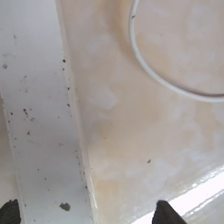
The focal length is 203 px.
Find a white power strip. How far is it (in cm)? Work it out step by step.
Pixel: (32, 67)
Edges: (5, 119), (77, 107)
Span in the image = √((77 - 5)² + (119 - 107)²) = 73 px
Physical span ≈ 4.4 cm
Depth = focal length · physical span / span in the image = 203 · 4.4 / 73 = 12.2 cm
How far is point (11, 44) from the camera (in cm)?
12.0
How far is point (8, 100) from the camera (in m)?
0.121
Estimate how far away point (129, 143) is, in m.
0.144
